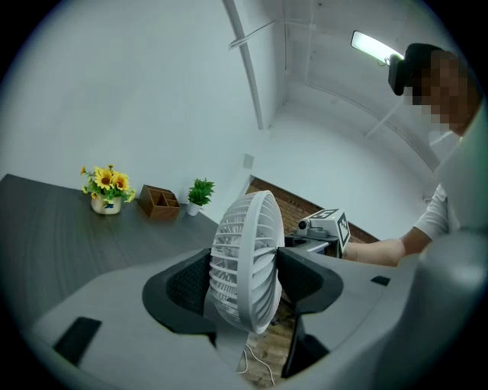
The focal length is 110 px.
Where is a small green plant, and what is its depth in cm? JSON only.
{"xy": [200, 193], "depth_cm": 78.0}
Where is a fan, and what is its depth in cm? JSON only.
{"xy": [245, 285], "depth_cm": 5.5}
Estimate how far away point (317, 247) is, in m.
0.14
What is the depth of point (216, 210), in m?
1.30
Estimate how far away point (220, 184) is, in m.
1.39
